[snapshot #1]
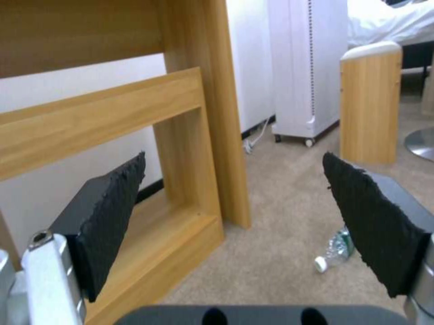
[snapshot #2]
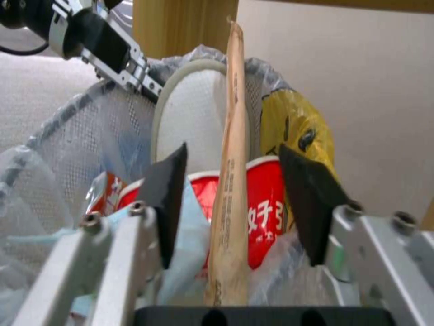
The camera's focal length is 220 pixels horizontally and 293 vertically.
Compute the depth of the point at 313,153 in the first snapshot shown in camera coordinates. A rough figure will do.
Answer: 130 cm
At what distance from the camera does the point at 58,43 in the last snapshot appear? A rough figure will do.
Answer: 21 cm
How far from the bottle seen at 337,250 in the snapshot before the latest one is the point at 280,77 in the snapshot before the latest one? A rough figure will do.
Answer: 98 cm
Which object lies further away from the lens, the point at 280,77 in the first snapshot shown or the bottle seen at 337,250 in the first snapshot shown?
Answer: the point at 280,77 in the first snapshot shown
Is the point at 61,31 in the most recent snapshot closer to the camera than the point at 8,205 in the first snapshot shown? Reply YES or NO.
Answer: YES
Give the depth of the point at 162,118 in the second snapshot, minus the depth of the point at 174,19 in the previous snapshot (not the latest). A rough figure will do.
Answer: -63 cm
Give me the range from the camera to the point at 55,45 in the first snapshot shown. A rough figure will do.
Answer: 64 cm
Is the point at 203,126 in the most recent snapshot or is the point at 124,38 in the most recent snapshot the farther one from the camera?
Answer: the point at 124,38 in the most recent snapshot
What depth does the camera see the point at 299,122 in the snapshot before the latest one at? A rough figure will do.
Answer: 138 cm
